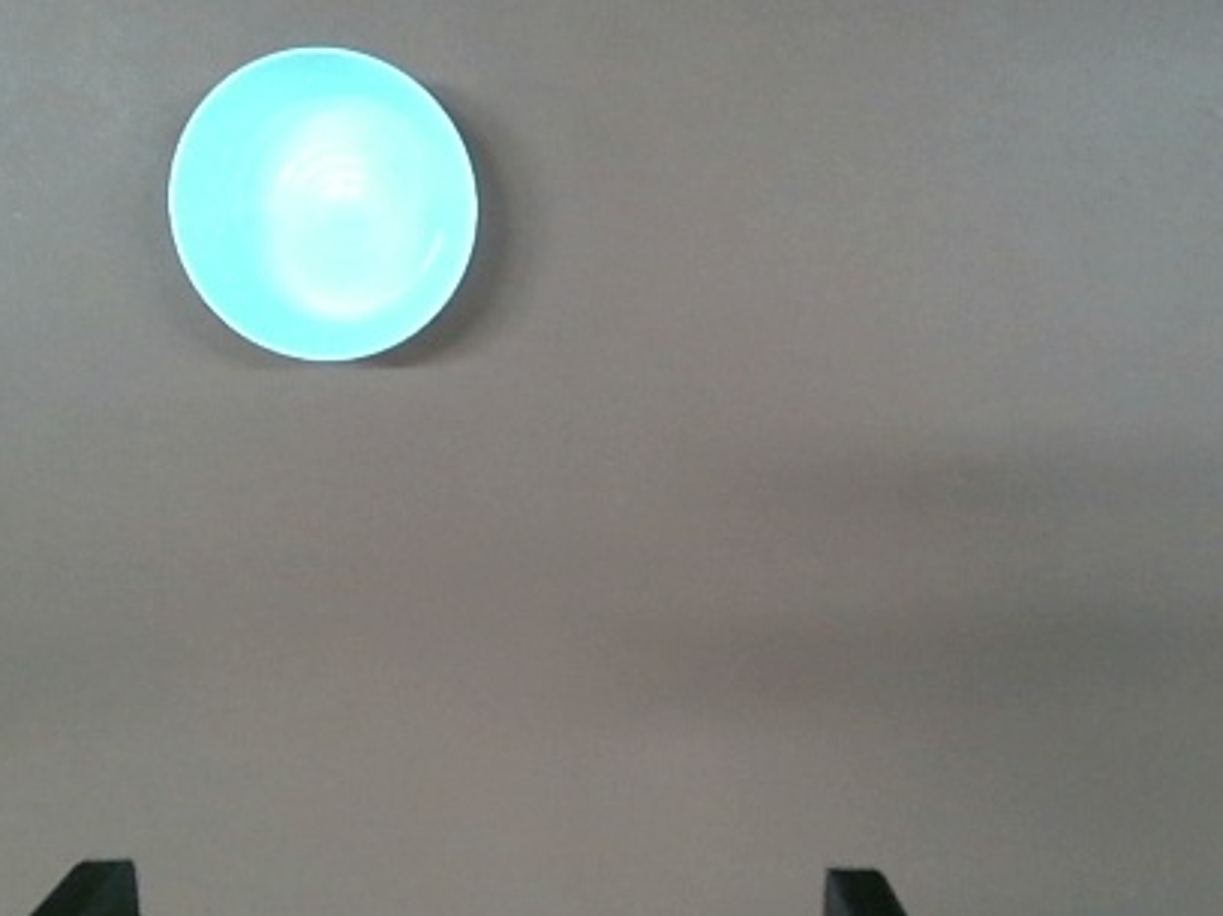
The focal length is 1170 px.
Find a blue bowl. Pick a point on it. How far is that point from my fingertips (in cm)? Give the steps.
Where the fingertips would meet: pixel (493, 896), depth ≈ 16.4 cm
Blue bowl: pixel (323, 205), depth ≈ 48.8 cm
Forward = object depth - fingertip depth = 48.8 - 16.4 = 32.4 cm
Right of the fingertips ≈ -9.3 cm
Down from the fingertips ≈ -17.2 cm
Distance = √(forward² + right² + down²) = √(32.4² + (-9.3)² + (-17.2)²) = 37.8 cm
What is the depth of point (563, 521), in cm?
51.9
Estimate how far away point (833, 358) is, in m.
0.507
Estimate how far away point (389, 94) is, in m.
0.462
